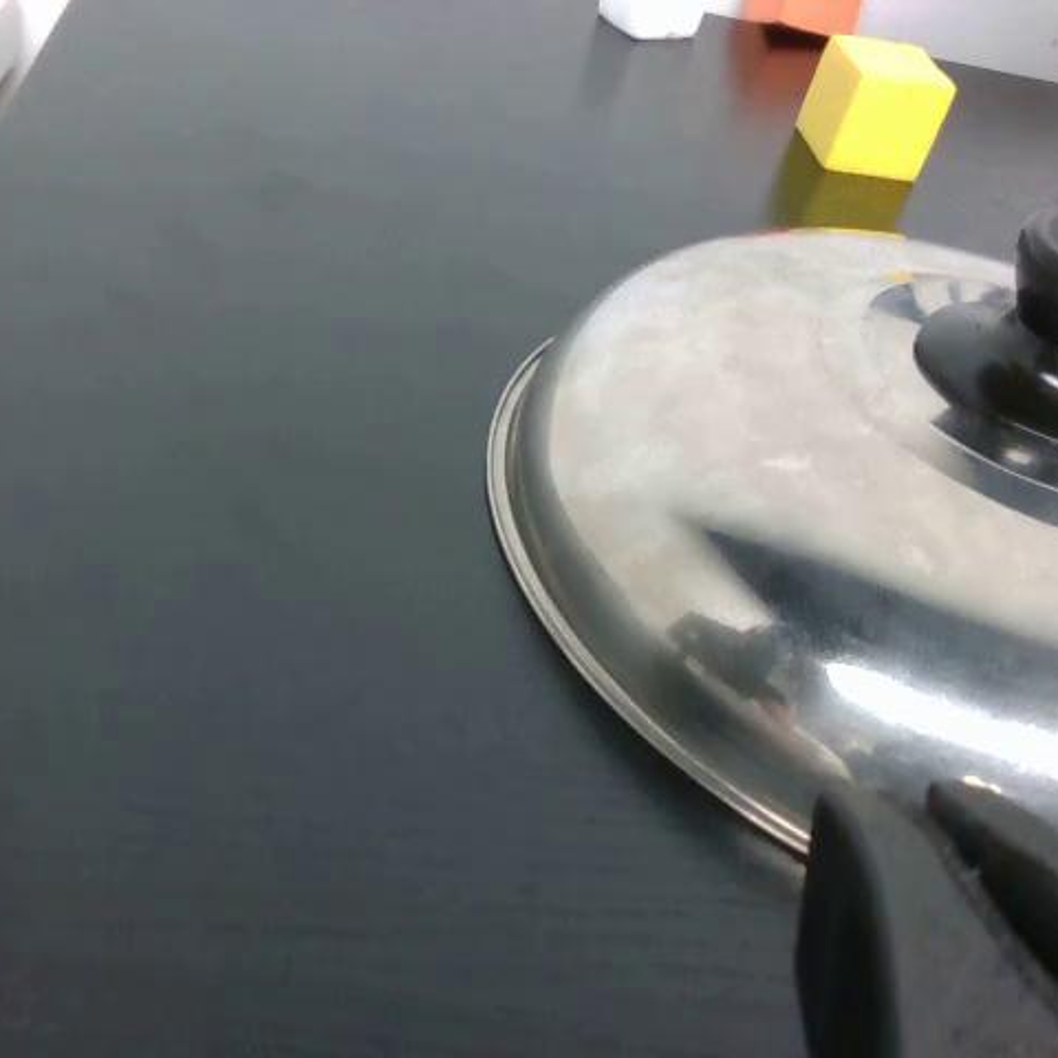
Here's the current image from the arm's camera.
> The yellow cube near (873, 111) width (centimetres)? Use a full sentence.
The estimated width of the yellow cube near (873, 111) is 4.9 cm.
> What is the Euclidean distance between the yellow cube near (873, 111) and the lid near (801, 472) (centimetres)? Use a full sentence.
The 3D distance between the yellow cube near (873, 111) and the lid near (801, 472) comes to 27.8 cm.
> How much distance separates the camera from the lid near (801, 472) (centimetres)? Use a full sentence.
As far as I can tell, the lid near (801, 472) is 25.5 cm from the camera.
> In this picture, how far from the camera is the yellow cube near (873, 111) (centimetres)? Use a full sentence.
The depth at the yellow cube near (873, 111) is 47.6 cm.
